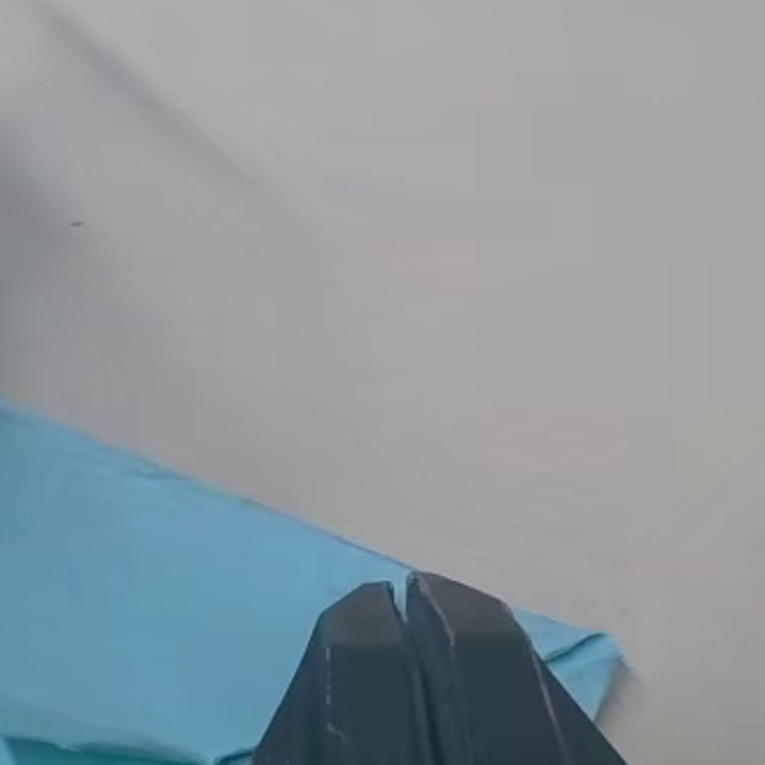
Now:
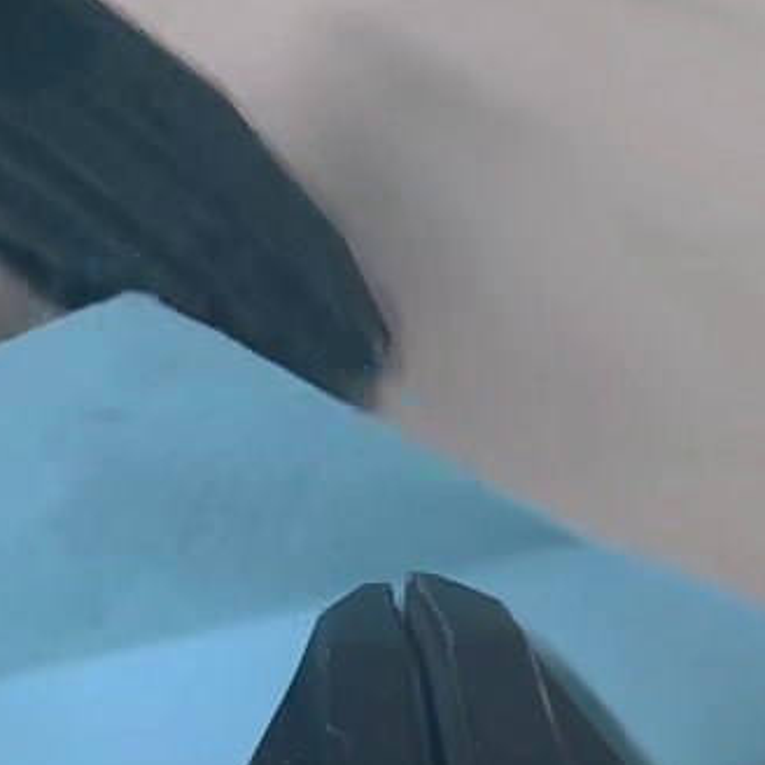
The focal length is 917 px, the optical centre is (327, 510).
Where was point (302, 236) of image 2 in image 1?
moved
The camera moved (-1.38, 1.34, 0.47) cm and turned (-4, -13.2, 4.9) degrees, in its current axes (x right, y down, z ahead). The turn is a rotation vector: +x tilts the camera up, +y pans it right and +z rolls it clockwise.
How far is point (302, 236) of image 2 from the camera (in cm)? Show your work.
Same point in image 1: it moved, so can't triangulate
Depth ≈ 10.7 cm
